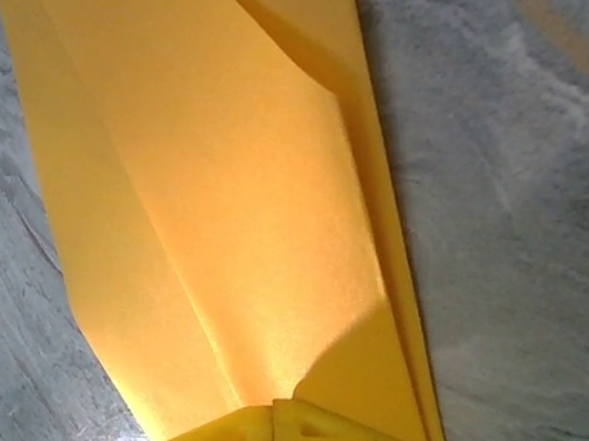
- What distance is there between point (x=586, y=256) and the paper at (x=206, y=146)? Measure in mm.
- 51 millimeters
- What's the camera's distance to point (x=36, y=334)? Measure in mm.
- 167 millimeters
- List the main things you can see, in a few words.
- Yellow folded paper, grey surface, yellow gripper tips
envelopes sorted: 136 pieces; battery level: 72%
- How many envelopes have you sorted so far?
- 136 pieces
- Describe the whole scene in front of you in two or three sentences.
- A yellow-orange, folded paper item that looks like an envelope lies on a grey, marbled surface. The tips of my yellow gripper show at the bottom edge of the view, and light falls across part of the paper.
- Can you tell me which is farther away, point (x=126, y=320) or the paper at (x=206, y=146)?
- point (x=126, y=320)
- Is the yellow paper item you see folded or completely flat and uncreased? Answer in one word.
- Folded
